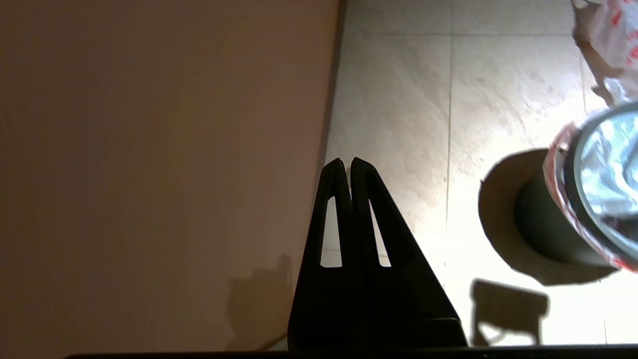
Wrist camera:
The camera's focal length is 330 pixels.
Operator: Identify whichever of point (x=316, y=97) and point (x=465, y=55) lies farther from the camera.
Robot: Point (x=465, y=55).
Operator: Identify whichever of point (x=585, y=149) and point (x=435, y=240) lies farther from the camera.
Robot: Point (x=435, y=240).
Operator: Identify whichever of point (x=503, y=277) and point (x=336, y=106) lies farther from the camera.
Robot: Point (x=336, y=106).
Operator: I'd like the distance from the camera to point (x=620, y=81). Round it. Write numbers in words.
Robot: Seventy-three centimetres.
Operator: For the log: distance between point (x=435, y=240) and point (x=465, y=55)? Round it. Write numbers in words.
Robot: Fifty-one centimetres.
